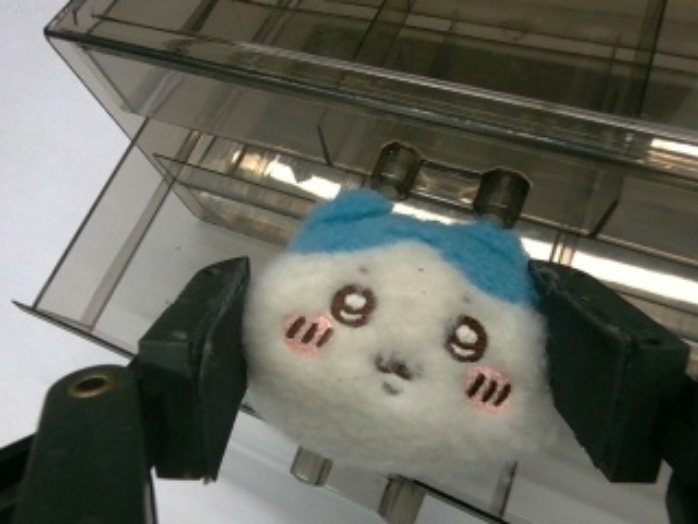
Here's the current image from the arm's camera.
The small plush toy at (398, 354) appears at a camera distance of 7.0 cm.
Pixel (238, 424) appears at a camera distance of 18.0 cm.
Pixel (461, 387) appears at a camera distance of 7.0 cm.
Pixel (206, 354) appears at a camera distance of 6.7 cm.
